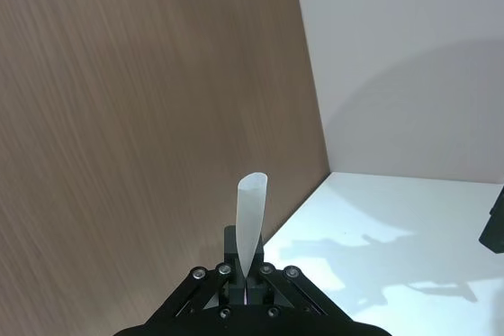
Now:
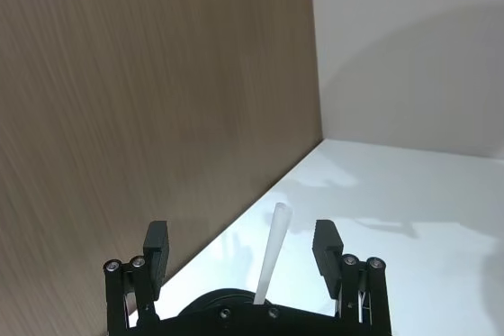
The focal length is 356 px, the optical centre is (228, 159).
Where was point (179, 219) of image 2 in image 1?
[191, 268]
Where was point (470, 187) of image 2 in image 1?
[478, 216]
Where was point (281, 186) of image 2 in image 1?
[290, 222]
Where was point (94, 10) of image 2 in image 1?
[99, 88]
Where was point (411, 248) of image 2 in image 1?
[421, 285]
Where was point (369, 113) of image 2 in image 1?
[372, 145]
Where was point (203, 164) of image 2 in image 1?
[211, 212]
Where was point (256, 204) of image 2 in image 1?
[266, 244]
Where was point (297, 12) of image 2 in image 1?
[292, 56]
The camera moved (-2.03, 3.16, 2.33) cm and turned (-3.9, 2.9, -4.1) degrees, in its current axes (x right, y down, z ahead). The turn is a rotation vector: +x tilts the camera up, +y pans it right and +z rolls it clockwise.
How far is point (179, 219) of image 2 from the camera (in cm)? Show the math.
In image 1: (191, 268)
Lens distortion: small
Without the rotation = (191, 268) rotated by (3.9, -2.9, 4.1) degrees = (167, 239)
Parallax in y = 239 - 219 = 20 px
Pixels from centre = 239 - 159 = 80 px
Depth = (focal length * move down - pixels from centre * move ahead) / parallax = (356 * 3.16 - 80 * 2.33) / 20 = (1124.96 - 186.4) / 20 = 938.56 / 20 = 46.9 cm
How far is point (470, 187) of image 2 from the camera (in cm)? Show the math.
In image 1: (478, 216)
Lens distortion: small
Without the rotation = (478, 216) rotated by (3.9, -2.9, 4.1) degrees = (446, 206)
Parallax in x = 446 - 470 = -24 px
Pixels from centre = 446 - 228 = 218 px
Depth = (focal length * move right - pixels from centre * move ahead) / parallax = (356 * (-2.03) - 218 * 2.33) / (-24) = (-722.68 - 507.94) / (-24) = -1230.62 / (-24) = 51.3 cm
